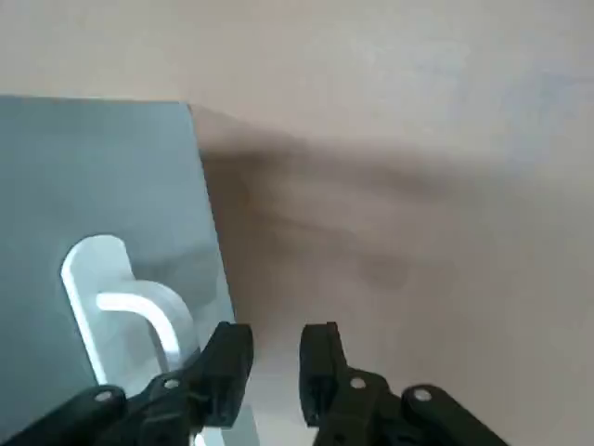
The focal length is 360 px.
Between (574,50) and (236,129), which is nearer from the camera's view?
(574,50)

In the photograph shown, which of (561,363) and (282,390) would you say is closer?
(561,363)

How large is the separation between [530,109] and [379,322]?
248 millimetres

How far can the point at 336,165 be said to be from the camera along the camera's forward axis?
0.354 metres

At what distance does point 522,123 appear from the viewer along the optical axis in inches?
11.81

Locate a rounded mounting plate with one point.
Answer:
(111, 289)

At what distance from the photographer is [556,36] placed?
0.277 m

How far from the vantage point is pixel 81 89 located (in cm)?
40.8

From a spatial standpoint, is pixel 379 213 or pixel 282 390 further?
pixel 282 390

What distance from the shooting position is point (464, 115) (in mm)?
310

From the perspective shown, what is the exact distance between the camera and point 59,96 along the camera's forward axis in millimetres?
419

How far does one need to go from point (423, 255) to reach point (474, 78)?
165mm

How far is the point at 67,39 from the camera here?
39.3 cm

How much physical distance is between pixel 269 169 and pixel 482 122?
202mm

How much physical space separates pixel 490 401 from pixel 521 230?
195 millimetres

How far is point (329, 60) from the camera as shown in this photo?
32.7 centimetres

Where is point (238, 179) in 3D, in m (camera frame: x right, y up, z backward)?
(-0.066, 0.051, -0.387)

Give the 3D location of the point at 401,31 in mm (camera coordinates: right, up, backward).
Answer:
(87, 167, -304)
